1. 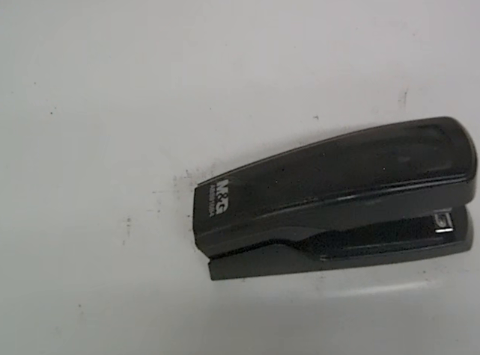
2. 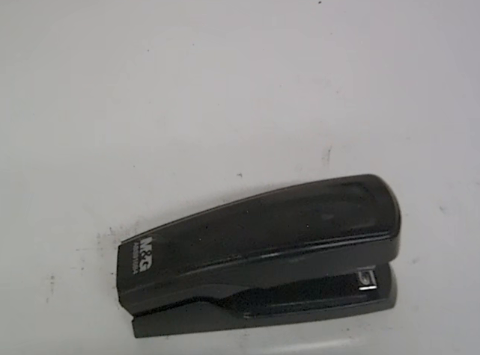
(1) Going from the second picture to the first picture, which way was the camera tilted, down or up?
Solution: Down.
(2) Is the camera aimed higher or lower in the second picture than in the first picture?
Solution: Higher.
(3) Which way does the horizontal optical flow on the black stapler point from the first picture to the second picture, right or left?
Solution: Left.
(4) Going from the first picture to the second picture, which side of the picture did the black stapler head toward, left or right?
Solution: Left.
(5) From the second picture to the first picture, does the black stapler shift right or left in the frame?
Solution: Right.
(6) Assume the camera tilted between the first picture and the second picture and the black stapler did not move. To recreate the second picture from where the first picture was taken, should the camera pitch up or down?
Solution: Up.
